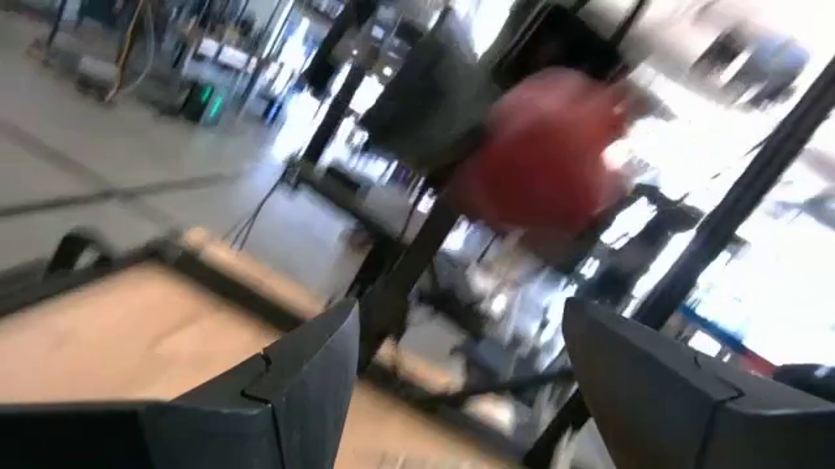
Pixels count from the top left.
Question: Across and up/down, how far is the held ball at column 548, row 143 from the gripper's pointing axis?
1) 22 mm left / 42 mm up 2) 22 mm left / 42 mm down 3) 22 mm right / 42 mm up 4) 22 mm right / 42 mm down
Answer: 3

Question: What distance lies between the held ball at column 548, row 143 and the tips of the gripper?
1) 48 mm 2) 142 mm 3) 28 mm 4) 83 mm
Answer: 1

